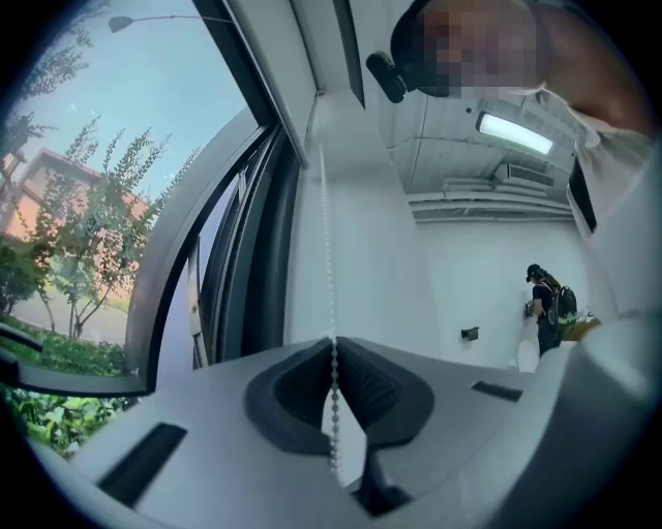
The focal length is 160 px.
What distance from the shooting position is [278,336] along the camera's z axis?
207mm

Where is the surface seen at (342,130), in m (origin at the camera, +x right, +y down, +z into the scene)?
(0.038, -0.432, 0.418)

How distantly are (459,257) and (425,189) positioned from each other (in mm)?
974

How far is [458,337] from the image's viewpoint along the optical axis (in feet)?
4.300

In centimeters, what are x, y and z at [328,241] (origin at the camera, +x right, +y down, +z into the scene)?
(-0.5, -3.7, 27.0)

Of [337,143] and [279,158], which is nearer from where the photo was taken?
[279,158]

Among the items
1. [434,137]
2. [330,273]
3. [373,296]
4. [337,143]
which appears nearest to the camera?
[373,296]

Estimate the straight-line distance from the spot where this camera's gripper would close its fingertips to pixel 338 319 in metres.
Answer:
0.111

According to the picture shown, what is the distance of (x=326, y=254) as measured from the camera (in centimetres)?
26.1

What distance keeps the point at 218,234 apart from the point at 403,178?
78.30 inches

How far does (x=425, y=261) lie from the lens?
0.219 m

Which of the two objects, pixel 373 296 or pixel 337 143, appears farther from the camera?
pixel 337 143

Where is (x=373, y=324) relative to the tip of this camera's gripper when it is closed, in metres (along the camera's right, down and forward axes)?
(0.051, 0.034, 0.094)

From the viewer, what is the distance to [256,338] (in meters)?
0.191

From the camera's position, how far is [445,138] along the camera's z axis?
115.3 centimetres

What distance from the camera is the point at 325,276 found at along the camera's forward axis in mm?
247

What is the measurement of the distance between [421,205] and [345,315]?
194.5 cm

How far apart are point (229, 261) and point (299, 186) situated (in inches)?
9.56

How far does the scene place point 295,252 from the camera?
0.900 feet

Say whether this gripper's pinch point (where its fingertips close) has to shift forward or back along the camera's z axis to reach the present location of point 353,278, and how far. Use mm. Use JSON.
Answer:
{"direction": "forward", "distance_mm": 126}

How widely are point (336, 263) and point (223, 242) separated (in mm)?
221

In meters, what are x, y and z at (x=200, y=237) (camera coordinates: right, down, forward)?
(-0.266, -0.052, 0.260)

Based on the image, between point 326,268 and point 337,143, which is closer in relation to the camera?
point 326,268

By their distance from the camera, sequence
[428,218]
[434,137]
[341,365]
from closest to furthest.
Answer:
[341,365] < [434,137] < [428,218]

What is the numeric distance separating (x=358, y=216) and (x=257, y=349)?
0.884 feet

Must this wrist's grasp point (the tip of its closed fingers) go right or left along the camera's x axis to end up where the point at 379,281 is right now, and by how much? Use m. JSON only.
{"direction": "right", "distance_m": 0.063}

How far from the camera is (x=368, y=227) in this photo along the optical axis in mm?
262
